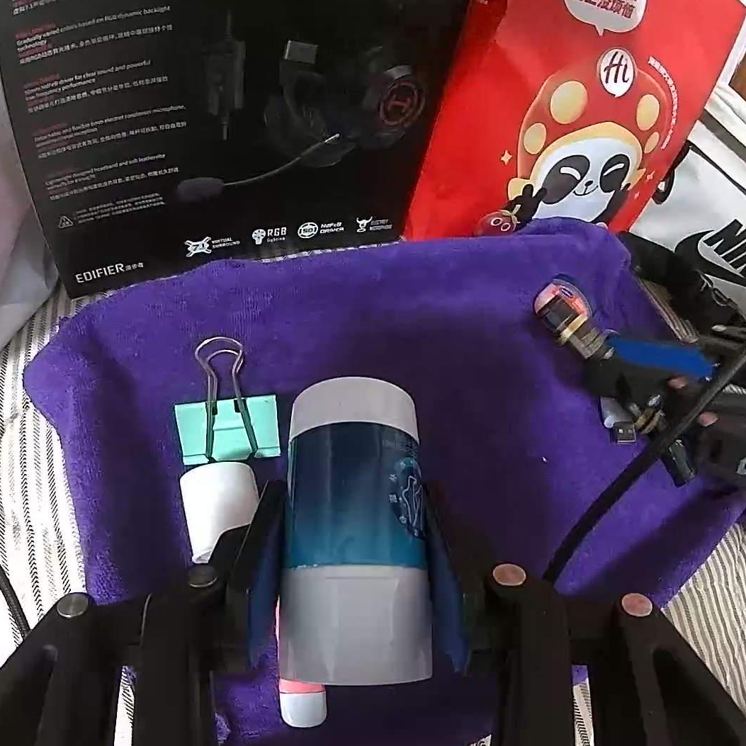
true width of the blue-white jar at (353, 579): 3.2cm.
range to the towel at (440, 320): 23.3cm.
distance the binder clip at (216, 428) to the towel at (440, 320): 13.3cm.
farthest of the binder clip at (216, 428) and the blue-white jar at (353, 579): The binder clip.
